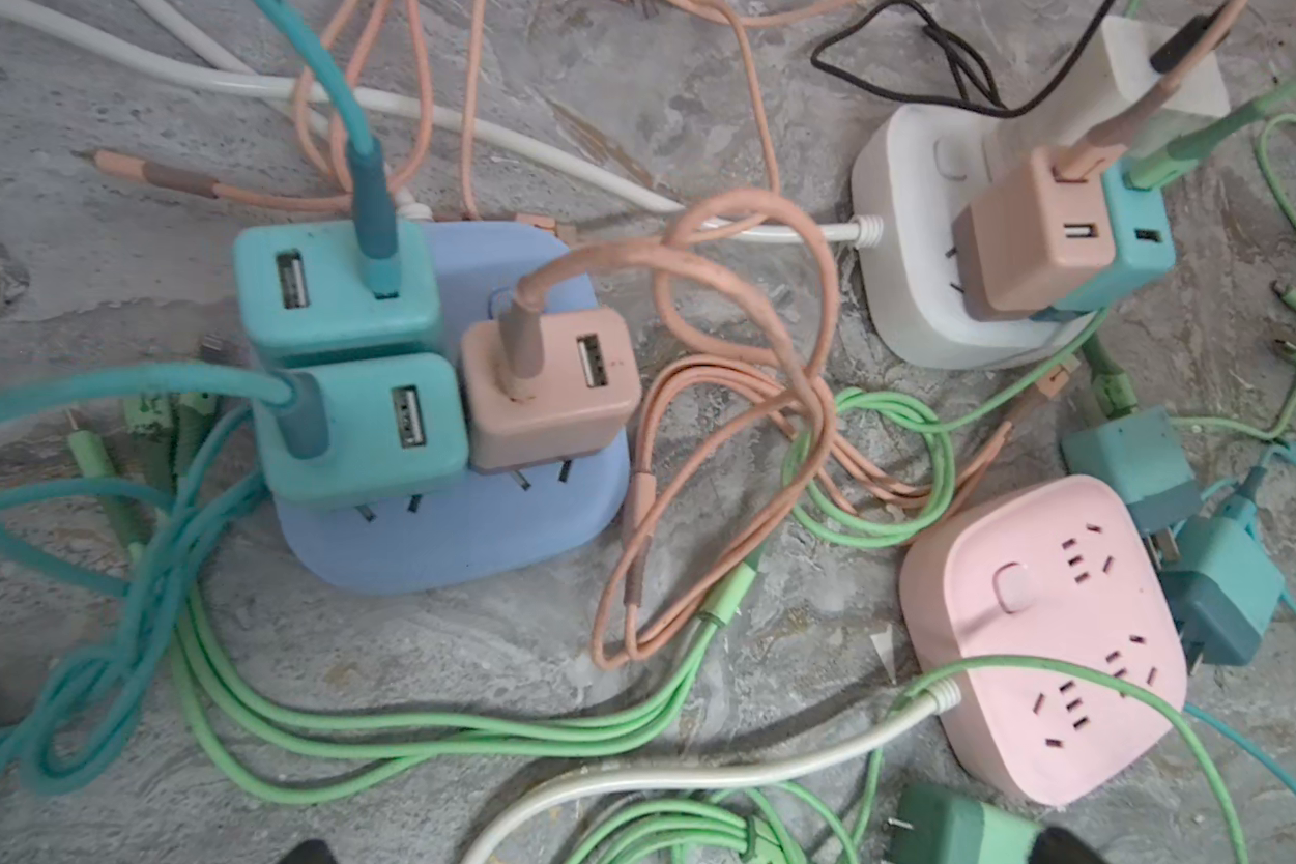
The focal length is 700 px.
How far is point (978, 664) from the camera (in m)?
0.232
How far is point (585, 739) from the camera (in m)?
0.217
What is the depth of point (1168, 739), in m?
0.299
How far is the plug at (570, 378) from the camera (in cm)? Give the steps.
Actual span ≈ 4.0 cm
Edge pixels: (465, 391), (637, 370)
Apparent span = √((637 - 465)² + (391 - 370)²) = 173 px
Depth = focal length × actual span / apparent span = 700 × 4.0 / 173 = 16.2 cm
